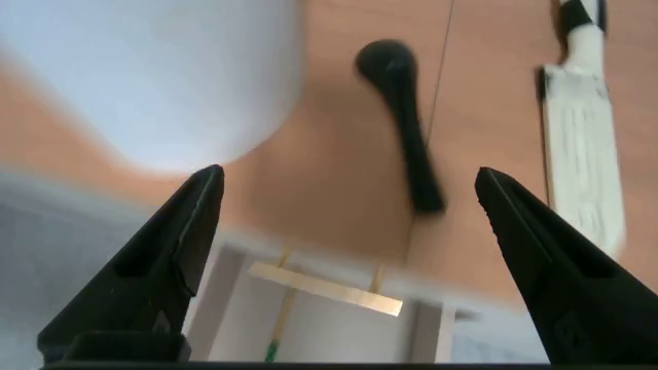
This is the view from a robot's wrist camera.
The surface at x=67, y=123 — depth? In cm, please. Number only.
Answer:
25.8
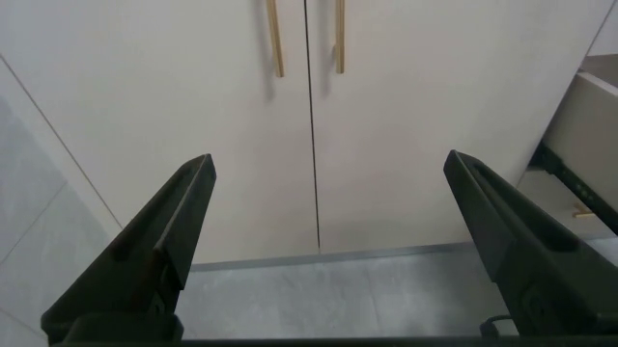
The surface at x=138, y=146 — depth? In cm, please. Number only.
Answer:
48.6
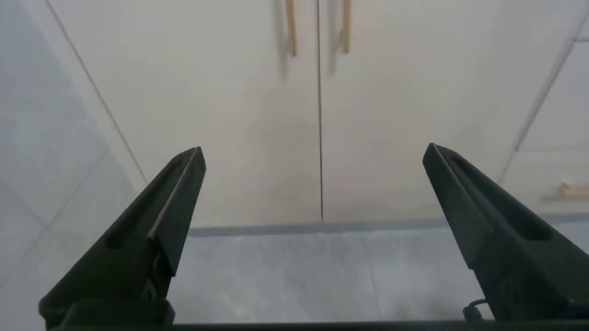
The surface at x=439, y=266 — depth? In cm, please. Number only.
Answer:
76.1
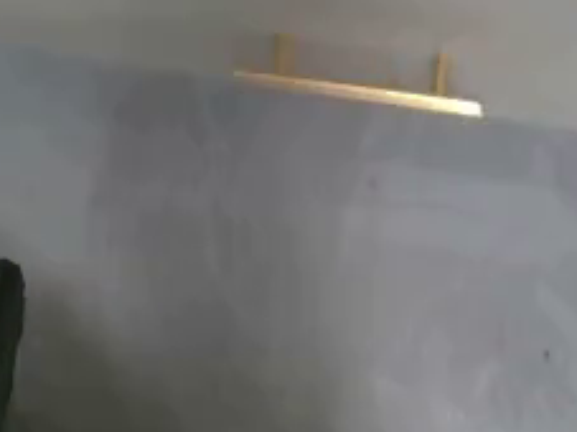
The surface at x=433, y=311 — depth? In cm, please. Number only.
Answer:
69.7
